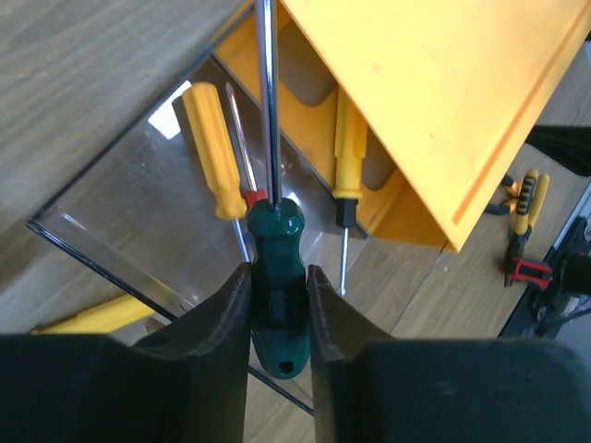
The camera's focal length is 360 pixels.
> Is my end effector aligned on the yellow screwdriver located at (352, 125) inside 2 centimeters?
No.
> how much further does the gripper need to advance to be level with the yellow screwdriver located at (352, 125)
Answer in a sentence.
Looking down the gripper's axis, the fingertips are behind the yellow screwdriver located at (352, 125) by 0.106 meters.
